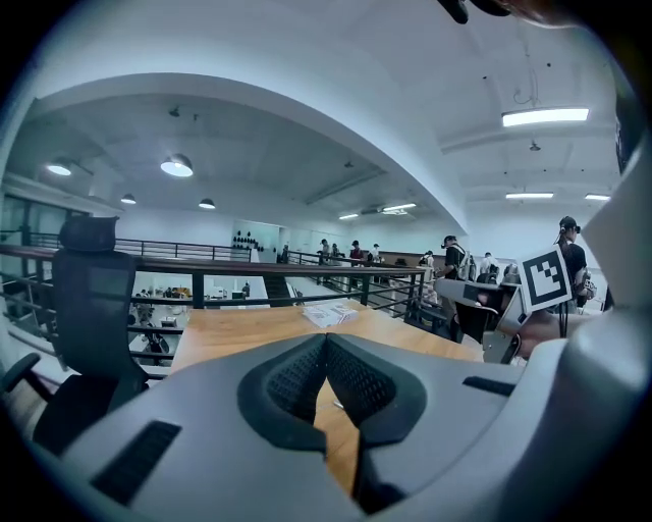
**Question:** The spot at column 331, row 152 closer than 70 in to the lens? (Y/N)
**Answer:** N.

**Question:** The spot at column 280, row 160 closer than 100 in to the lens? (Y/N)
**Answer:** N.

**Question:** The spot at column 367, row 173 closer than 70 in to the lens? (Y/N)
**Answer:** N.

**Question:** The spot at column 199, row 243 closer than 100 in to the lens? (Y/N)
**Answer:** N.

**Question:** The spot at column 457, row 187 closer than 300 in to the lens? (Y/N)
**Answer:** Y.

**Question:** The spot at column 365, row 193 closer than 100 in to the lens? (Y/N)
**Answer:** N.

